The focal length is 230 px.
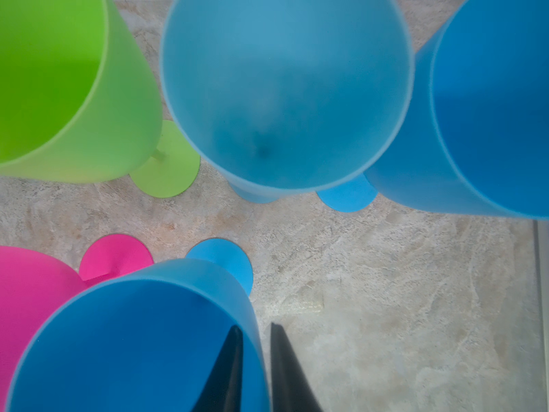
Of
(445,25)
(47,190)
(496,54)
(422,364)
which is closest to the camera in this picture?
(445,25)

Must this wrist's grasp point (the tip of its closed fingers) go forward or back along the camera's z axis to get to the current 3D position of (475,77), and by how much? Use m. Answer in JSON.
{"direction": "forward", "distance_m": 0.036}

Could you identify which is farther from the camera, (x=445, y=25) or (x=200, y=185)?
(x=200, y=185)

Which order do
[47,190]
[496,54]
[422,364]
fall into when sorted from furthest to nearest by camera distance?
[422,364]
[47,190]
[496,54]

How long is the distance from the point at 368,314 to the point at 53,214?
1.112 feet

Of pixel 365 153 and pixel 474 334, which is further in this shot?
pixel 474 334

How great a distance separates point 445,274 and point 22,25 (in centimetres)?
36.8

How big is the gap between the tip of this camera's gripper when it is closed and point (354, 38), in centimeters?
12.1

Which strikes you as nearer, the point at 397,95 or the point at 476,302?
the point at 397,95

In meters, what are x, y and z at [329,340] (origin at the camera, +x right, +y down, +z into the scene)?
(0.056, 0.132, 0.246)

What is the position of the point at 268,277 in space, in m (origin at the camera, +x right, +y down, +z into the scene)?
(-0.008, 0.070, 0.240)

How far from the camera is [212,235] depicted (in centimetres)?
23.4

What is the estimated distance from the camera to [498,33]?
0.358 feet

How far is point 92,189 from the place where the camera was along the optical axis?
0.22m

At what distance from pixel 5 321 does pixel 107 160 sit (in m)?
0.07

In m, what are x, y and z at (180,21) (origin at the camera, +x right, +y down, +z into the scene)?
(-0.032, -0.059, 0.076)

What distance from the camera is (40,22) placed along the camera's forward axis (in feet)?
0.31

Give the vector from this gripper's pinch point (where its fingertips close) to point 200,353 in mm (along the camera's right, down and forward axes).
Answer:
(-37, 35, 46)

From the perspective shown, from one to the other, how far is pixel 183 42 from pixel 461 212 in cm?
12.7

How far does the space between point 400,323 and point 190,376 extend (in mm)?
222

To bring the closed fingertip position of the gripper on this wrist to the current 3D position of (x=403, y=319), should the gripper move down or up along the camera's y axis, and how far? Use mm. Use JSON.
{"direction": "down", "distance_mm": 62}

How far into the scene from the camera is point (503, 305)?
0.27 metres

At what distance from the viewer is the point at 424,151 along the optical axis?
9.2 cm

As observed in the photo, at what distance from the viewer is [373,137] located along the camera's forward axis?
0.09m

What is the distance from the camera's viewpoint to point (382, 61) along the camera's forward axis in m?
0.09

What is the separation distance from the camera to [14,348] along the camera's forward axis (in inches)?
3.33

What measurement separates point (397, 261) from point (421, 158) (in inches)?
7.56
